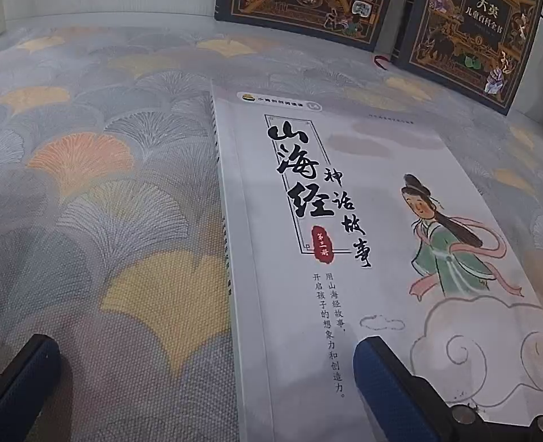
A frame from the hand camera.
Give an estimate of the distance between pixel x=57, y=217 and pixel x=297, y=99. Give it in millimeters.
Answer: 165
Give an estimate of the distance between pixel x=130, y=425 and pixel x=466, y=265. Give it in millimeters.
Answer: 170
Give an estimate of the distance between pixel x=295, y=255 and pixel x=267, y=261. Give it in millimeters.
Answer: 12
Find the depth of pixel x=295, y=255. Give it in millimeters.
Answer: 143
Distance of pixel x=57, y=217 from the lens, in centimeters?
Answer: 12.7
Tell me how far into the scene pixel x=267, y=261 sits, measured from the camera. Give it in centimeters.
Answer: 13.8
